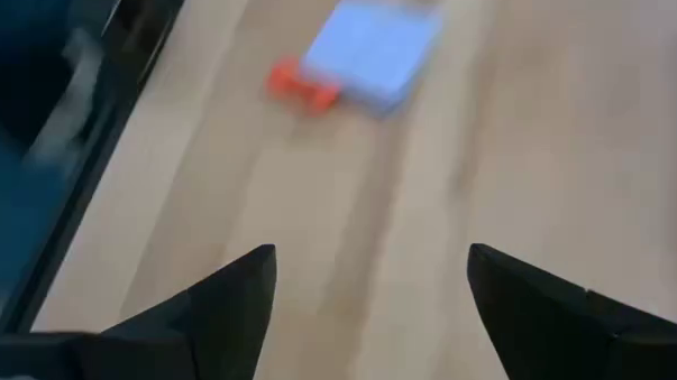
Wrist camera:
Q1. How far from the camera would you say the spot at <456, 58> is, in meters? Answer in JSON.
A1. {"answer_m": 0.272}

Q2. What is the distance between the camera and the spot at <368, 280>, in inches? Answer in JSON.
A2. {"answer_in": 8.8}

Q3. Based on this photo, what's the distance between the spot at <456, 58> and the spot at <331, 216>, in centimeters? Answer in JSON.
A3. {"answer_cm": 15.2}

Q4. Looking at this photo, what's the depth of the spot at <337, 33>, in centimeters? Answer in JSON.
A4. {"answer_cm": 26.7}

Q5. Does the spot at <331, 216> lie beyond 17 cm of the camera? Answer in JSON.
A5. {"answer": true}

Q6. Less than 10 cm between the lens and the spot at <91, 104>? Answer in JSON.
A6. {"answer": false}

